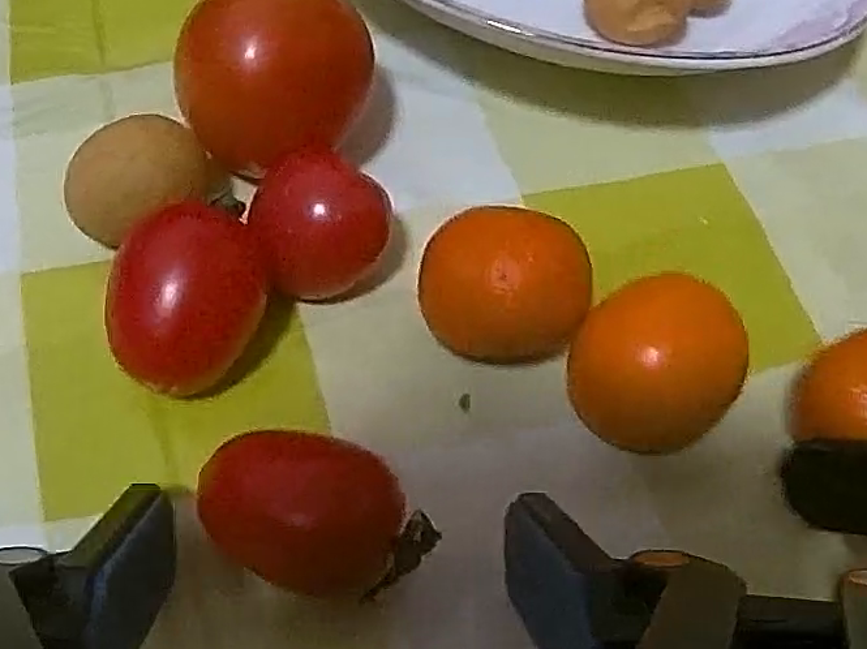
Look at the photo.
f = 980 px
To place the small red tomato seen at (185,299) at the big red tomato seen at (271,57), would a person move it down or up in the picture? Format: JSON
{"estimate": "up"}
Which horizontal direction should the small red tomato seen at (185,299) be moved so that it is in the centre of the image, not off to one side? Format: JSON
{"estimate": "right"}
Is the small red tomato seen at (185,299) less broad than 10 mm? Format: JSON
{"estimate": false}
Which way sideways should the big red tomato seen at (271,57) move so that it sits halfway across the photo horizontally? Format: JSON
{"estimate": "right"}
